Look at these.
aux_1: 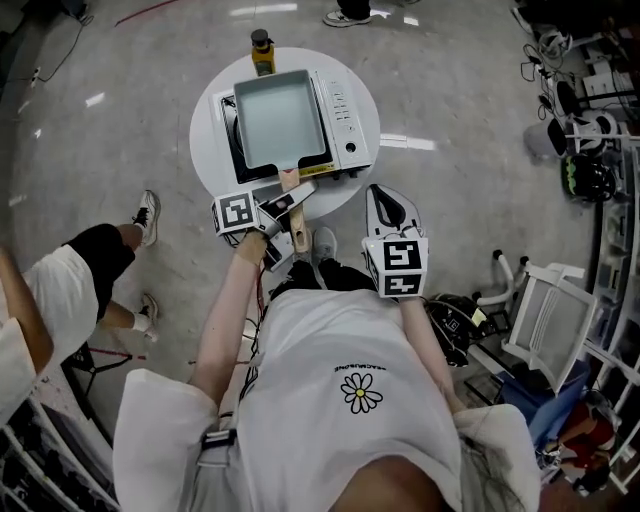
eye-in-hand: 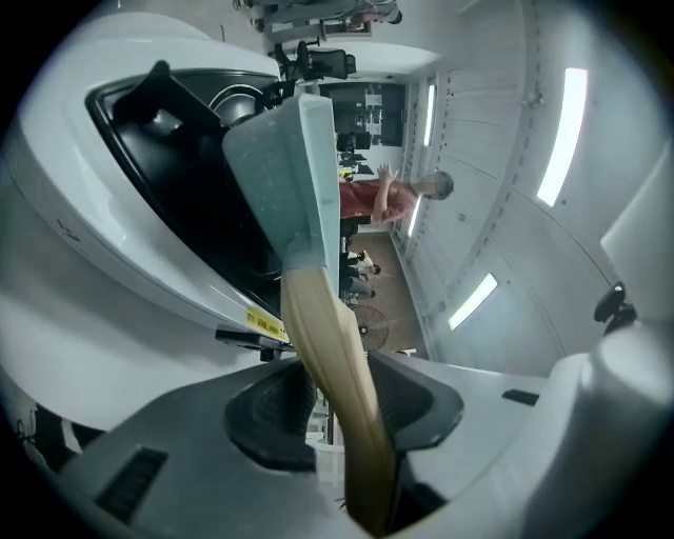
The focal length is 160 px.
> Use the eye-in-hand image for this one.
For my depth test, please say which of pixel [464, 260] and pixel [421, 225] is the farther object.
Pixel [421, 225] is farther.
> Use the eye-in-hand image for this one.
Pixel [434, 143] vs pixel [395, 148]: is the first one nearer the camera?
yes
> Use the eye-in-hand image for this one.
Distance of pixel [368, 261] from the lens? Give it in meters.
Maybe 3.05 metres.
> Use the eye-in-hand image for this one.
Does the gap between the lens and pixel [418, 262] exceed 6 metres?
no
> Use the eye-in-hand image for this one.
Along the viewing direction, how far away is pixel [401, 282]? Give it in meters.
Somewhere near 4.04 metres.
